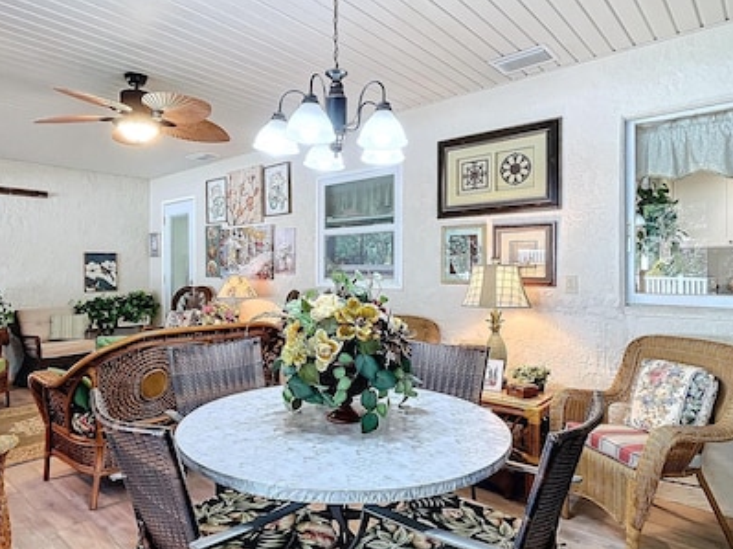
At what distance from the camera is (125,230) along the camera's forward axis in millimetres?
6685

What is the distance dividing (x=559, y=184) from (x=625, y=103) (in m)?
0.58

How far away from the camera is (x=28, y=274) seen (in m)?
5.86

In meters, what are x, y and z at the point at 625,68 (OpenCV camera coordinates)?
(1.53, -1.22, 2.98)

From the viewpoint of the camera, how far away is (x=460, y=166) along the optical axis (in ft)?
12.1

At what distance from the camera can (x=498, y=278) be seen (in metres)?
3.13

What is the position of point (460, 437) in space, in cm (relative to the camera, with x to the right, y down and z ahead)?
(30, 52, 160)

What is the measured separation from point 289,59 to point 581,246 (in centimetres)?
213

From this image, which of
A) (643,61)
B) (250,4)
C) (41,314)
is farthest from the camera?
(41,314)

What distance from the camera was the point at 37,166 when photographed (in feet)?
19.3

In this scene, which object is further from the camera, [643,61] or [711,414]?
[643,61]

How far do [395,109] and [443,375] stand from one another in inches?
93.5

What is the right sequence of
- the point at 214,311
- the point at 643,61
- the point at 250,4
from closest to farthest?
1. the point at 250,4
2. the point at 643,61
3. the point at 214,311

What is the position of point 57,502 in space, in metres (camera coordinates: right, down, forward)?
(-1.73, 1.27, 2.81)

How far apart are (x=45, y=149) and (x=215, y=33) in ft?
11.8

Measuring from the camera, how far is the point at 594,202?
122 inches

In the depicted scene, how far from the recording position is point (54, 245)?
607cm

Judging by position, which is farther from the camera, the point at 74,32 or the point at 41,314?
the point at 41,314

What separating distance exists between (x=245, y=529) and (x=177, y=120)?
240 cm

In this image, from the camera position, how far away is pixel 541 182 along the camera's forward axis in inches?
129

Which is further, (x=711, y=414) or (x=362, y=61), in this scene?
(x=362, y=61)

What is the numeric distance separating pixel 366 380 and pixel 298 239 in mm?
3332

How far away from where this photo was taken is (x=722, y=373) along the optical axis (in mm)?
2522
